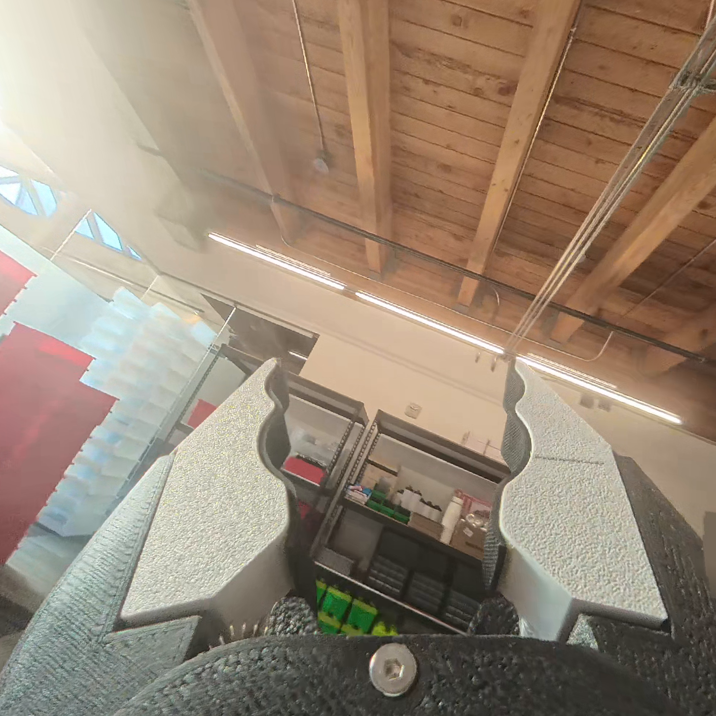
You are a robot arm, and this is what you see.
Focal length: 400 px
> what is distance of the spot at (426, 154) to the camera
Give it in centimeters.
~286.8 cm
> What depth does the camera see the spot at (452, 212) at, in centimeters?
~320.6 cm
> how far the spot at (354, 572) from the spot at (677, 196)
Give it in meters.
~2.952 m
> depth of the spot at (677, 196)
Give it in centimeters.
~192.6 cm
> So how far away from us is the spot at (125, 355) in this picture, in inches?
~147.0 in
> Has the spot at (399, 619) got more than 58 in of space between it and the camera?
yes
